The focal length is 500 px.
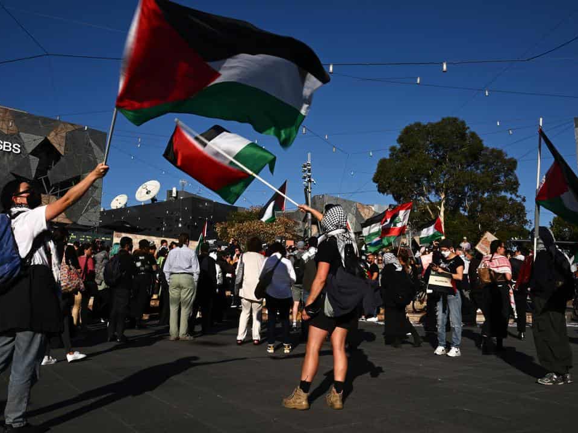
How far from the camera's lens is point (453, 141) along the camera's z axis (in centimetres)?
3813

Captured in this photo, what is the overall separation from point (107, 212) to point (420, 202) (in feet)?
158

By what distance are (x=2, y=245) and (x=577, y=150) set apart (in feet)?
162

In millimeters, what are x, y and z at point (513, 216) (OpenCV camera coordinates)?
(17610, 22, 40010)

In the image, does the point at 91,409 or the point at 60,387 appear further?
the point at 60,387

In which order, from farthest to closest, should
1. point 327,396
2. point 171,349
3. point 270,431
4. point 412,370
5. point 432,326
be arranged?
point 432,326 > point 171,349 > point 412,370 > point 327,396 > point 270,431

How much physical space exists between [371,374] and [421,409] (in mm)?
1685

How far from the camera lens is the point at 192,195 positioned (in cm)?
6379

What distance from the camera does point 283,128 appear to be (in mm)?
6175

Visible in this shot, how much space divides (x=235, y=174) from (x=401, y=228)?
1304cm

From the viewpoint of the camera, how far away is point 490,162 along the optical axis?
1559 inches

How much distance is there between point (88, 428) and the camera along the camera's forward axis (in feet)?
12.5

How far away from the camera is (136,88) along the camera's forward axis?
16.0ft

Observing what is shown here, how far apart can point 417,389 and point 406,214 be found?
14049mm

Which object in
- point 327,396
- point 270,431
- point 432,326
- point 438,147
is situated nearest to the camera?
point 270,431

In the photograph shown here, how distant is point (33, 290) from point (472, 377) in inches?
209

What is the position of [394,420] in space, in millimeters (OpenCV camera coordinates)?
(904, 1755, 4318)

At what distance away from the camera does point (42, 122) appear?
46.1 metres

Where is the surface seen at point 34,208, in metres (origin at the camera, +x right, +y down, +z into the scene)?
(-1.96, -0.06, 3.74)

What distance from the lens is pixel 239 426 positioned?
398 centimetres

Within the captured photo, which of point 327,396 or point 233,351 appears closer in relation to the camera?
point 327,396

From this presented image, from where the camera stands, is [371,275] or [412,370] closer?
[412,370]

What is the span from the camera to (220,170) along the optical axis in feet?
22.4
